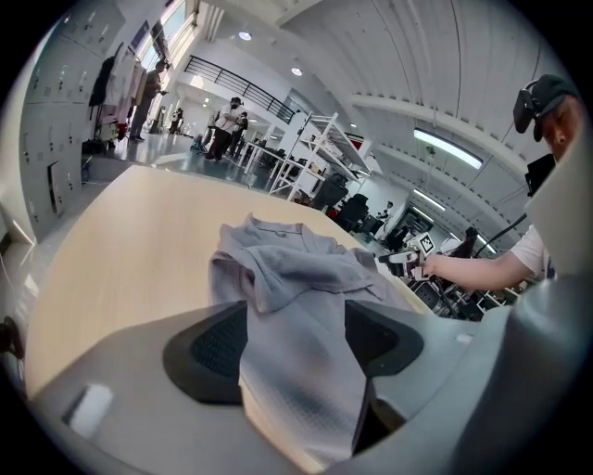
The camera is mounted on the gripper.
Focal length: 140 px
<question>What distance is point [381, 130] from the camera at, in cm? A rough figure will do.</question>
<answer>265 centimeters.</answer>
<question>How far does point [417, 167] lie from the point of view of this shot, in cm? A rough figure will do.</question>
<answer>274 centimeters.</answer>
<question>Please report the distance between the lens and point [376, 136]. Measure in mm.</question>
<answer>3041 millimeters.</answer>
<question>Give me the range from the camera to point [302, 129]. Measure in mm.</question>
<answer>2139 millimeters.</answer>
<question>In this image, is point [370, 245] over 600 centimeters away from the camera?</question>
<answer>No.</answer>
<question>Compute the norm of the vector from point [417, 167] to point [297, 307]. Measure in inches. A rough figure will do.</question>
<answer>177 inches.</answer>
